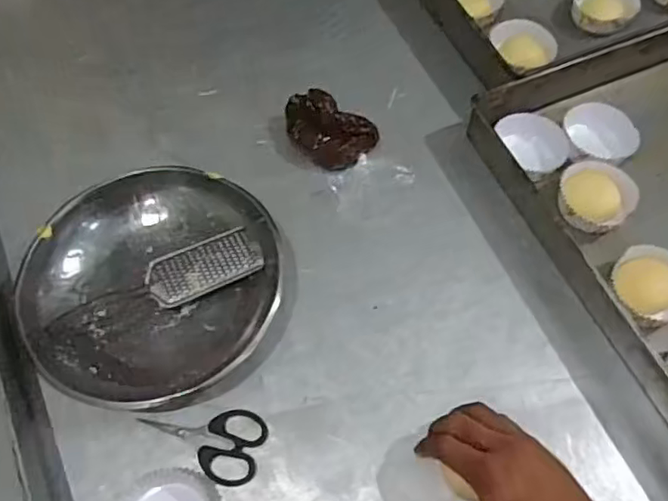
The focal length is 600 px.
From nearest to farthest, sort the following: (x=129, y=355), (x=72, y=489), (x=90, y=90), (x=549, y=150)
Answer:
1. (x=72, y=489)
2. (x=129, y=355)
3. (x=549, y=150)
4. (x=90, y=90)

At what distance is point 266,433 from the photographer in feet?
1.758

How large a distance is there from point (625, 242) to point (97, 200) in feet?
1.786

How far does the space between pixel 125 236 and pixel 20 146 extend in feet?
0.642

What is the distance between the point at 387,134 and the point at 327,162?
3.11 inches

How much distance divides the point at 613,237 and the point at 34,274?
1.892 ft

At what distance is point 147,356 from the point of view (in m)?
0.569

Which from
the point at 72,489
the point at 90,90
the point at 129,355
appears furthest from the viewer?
the point at 90,90

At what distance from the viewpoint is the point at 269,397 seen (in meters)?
0.551

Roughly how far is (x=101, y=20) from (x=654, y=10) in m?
0.711

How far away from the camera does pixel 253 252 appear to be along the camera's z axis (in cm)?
60.6

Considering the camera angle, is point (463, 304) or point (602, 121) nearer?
point (463, 304)

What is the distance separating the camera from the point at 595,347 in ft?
1.881

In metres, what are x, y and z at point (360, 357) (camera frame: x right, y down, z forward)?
(0.025, 0.101, 0.568)

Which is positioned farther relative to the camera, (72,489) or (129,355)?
(129,355)

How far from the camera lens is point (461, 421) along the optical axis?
474 mm

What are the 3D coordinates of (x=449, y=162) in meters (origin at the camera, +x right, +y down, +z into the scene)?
(0.128, -0.098, 0.660)

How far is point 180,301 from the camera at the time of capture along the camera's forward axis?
1.942 ft

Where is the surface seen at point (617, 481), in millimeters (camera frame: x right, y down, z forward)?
(245, 200, 514)

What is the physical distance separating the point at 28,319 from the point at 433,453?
37.5 cm

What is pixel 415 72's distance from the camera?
72.8 cm

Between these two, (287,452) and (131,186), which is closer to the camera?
(287,452)

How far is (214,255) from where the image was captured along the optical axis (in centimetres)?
60.6
